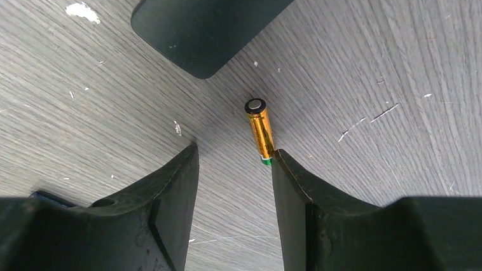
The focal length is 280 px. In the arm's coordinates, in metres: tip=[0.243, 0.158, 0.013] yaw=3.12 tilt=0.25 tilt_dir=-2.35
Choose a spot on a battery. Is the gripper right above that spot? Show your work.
Battery: pixel (255, 108)
Where the gripper would land: (233, 144)
Offset right in the picture ~ 0.010 m
Offset up in the picture ~ 0.028 m
Picture right, in the arm's axes = (cos(yaw), sin(yaw)) = (cos(3.12), sin(3.12)) = (-1.000, 0.022)
Picture up, in the arm's axes = (-sin(yaw), cos(yaw)) = (-0.022, -1.000)
Move = offset right * picture right + offset up * picture up = 0.010 * (-1.000, 0.022) + 0.028 * (-0.022, -1.000) = (-0.011, -0.028) m
New position = tip + move = (0.243, 0.158) + (-0.011, -0.028) = (0.232, 0.130) m
Distance to move = sqrt((-0.011)**2 + (-0.028)**2) = 0.030 m
Lined up (within 0.02 m)? 0.030 >= 0.02, so no
